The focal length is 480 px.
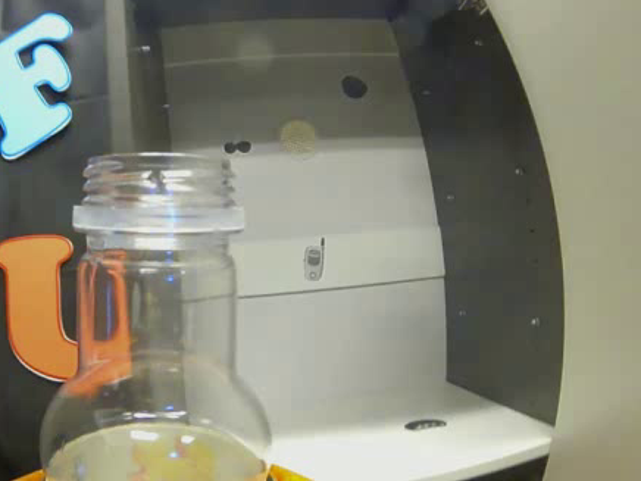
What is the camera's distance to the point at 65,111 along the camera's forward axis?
0.702 metres

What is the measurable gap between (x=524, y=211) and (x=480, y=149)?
0.342ft

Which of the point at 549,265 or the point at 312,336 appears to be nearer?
the point at 549,265

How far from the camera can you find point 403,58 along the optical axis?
0.645 meters

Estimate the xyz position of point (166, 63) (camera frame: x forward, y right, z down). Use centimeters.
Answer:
(58.5, -19.5, -28.1)

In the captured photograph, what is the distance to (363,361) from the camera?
0.585 metres

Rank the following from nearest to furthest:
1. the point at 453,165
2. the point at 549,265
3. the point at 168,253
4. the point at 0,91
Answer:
the point at 168,253 → the point at 549,265 → the point at 453,165 → the point at 0,91

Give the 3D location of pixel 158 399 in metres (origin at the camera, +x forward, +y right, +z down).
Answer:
(0.088, -0.032, 0.038)

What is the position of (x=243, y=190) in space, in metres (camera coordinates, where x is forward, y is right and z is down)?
(0.579, -0.095, -0.071)

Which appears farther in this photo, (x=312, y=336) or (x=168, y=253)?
(x=312, y=336)

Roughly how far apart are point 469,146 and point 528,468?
0.380 meters

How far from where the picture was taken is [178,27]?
1.951 feet

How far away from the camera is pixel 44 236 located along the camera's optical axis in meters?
0.665

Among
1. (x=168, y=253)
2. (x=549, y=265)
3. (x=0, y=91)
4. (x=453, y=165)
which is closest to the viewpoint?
(x=168, y=253)

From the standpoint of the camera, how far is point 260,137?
0.596 meters

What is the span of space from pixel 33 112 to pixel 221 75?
14.87 inches

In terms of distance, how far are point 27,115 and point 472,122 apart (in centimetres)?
71.4

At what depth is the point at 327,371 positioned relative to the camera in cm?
57.5

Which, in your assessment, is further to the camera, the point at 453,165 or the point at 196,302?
the point at 453,165

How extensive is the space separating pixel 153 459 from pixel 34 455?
30.32 inches

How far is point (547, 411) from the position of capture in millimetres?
380

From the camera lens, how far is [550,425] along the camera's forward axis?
1.226 feet

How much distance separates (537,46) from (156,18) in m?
0.458
